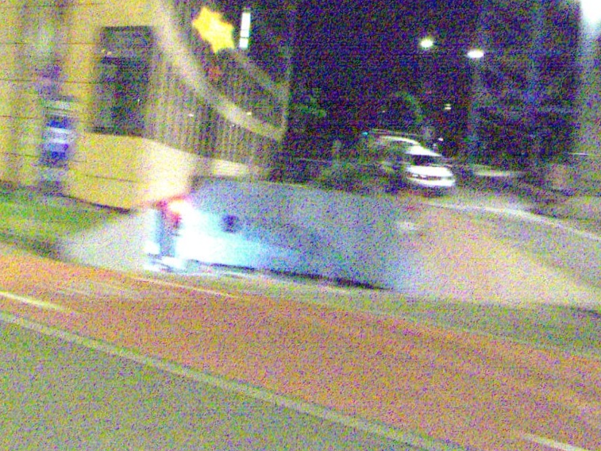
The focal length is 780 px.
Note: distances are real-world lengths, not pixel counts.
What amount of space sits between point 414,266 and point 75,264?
12.9m

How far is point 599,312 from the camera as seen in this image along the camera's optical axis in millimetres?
10797

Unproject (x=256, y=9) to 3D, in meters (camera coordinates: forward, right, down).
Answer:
(50.71, -2.94, -13.71)

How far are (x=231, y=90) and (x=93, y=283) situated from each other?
36469mm

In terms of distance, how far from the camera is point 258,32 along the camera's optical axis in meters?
52.9

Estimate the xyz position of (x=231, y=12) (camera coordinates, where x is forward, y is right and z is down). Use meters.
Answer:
(40.93, -3.67, -10.89)

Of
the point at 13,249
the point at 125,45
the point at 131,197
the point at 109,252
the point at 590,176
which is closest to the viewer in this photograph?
the point at 13,249

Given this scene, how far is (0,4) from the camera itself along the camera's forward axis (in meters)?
19.1

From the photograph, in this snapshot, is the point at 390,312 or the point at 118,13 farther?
the point at 118,13

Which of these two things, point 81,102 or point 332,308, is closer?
point 332,308

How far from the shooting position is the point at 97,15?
684 inches

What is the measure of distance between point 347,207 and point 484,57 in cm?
1729

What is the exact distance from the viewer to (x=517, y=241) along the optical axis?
14.6 metres

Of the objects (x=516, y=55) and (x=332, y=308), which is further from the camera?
(x=516, y=55)

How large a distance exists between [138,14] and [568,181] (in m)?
14.8

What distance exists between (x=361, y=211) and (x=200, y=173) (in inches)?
316

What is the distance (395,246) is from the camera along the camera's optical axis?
79.9ft

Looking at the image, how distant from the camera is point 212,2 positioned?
108 feet

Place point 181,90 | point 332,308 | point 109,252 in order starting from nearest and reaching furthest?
1. point 332,308
2. point 109,252
3. point 181,90

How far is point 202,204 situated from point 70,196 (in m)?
14.0

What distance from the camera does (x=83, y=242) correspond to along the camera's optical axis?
1192 centimetres

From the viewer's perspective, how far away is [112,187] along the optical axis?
17.1 meters

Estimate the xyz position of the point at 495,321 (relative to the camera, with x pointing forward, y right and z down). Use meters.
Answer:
(8.79, 2.17, 1.02)
